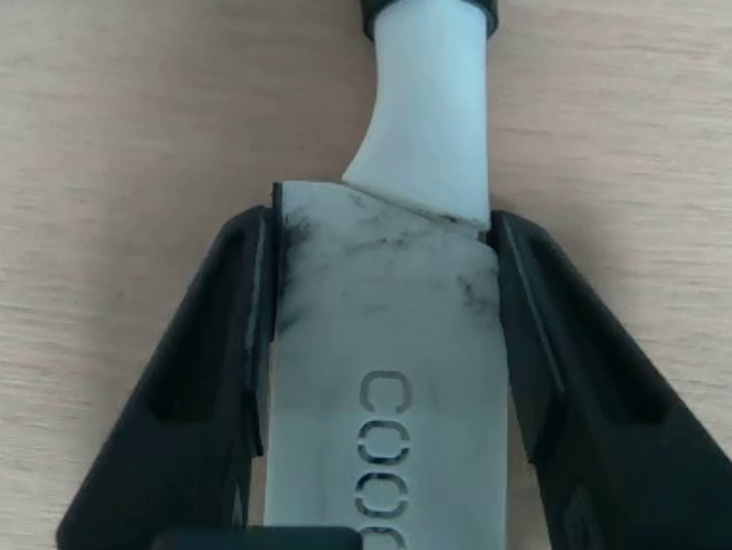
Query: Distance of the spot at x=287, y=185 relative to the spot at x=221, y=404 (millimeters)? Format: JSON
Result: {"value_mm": 48}
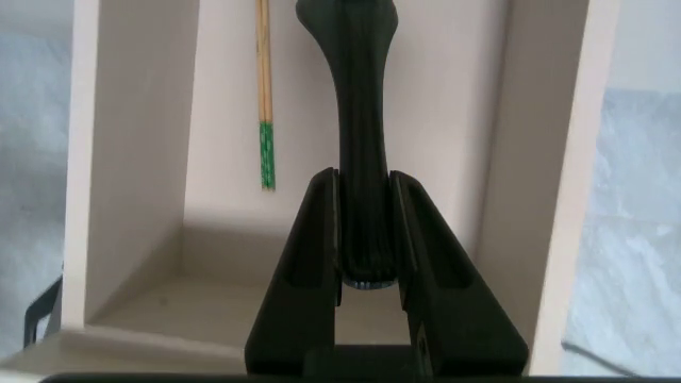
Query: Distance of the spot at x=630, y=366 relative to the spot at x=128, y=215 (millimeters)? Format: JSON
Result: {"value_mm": 1023}
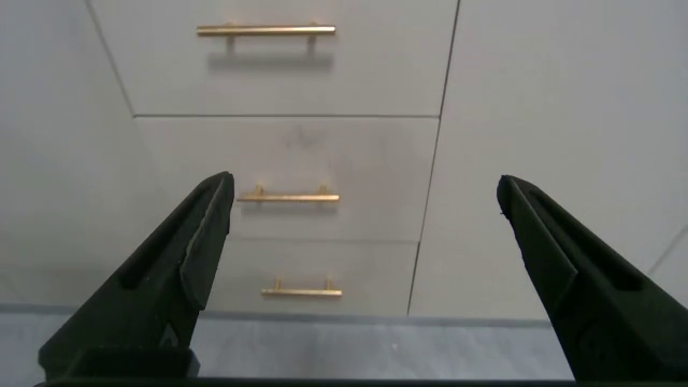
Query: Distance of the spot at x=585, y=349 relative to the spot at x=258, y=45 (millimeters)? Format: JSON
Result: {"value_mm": 413}
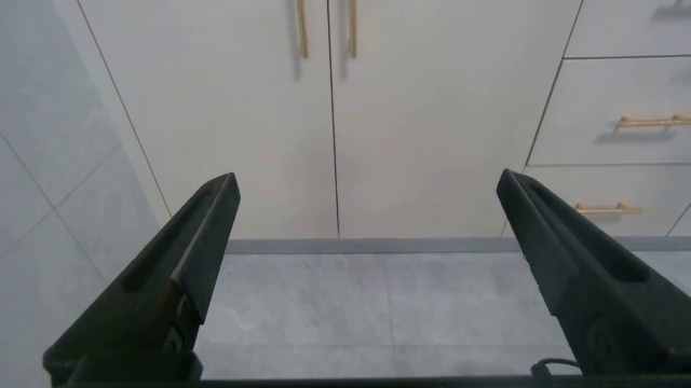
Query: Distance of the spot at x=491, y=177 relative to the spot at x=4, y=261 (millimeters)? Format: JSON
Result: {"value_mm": 857}
